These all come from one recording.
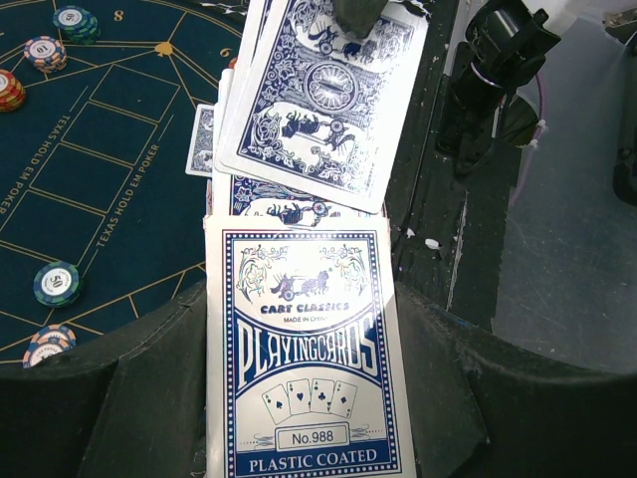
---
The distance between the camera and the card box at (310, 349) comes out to thirteen centimetres.
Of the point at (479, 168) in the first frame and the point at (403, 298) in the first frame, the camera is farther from the point at (479, 168) in the first frame.
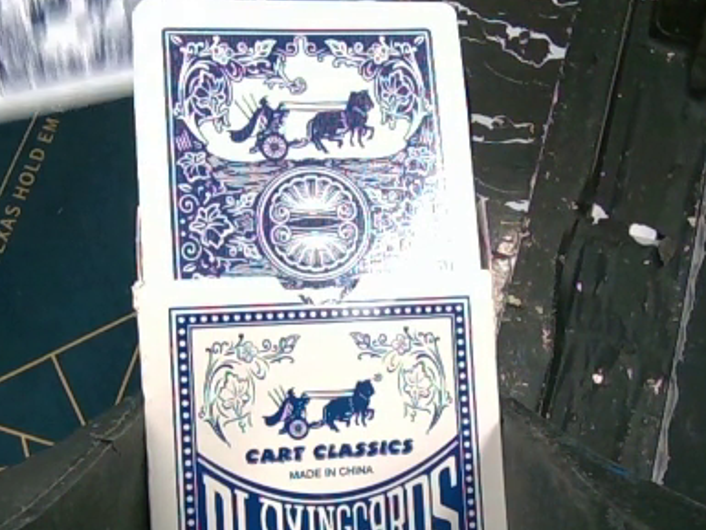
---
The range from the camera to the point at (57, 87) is twenty-one centimetres.
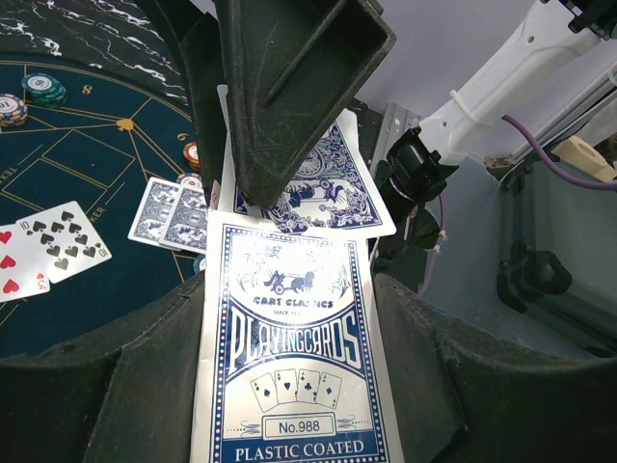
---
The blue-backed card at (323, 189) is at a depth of sixteen centimetres.
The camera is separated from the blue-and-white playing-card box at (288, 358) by twelve centimetres.
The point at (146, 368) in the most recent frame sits eight centimetres from the camera.
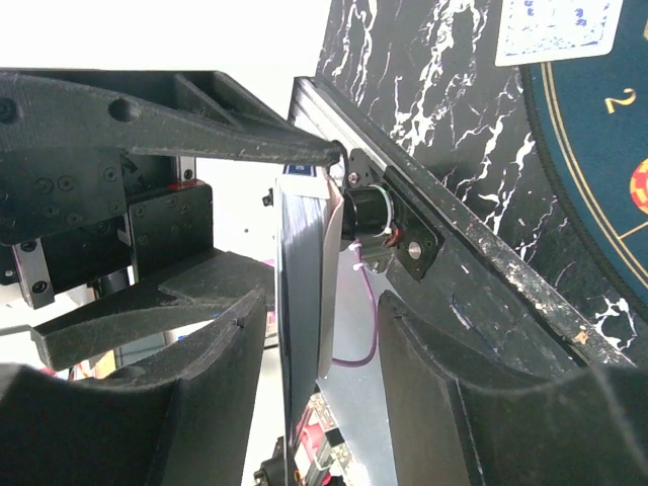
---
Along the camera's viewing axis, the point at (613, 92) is twenty-six centimetres out.
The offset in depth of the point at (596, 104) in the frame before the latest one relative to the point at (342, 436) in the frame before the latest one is fifty-eight centimetres.
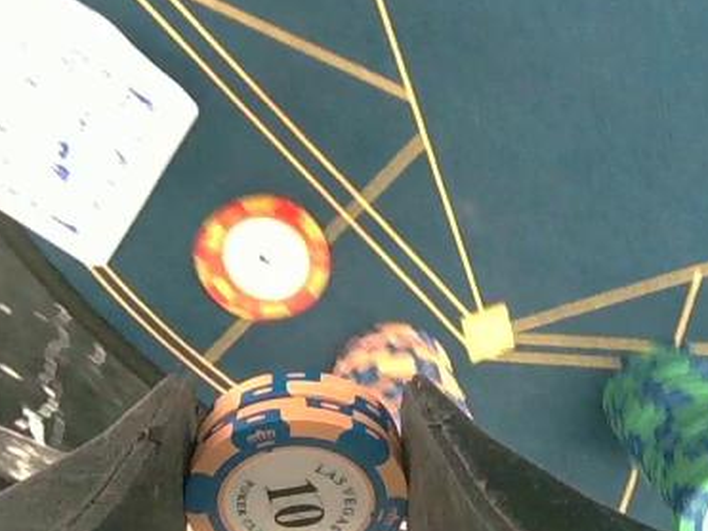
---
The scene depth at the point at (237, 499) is thirteen centimetres.
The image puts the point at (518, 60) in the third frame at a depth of thirty-nine centimetres.
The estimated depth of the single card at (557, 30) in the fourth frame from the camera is twenty-eight centimetres.
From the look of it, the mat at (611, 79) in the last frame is twenty-three centimetres from the camera.
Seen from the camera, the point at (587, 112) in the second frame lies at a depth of forty-four centimetres.
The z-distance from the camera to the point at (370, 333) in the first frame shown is thirteen centimetres.
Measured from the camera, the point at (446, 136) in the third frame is forty-seven centimetres away.
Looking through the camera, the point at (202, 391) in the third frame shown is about eleven centimetres away.
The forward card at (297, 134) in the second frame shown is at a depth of fourteen centimetres.
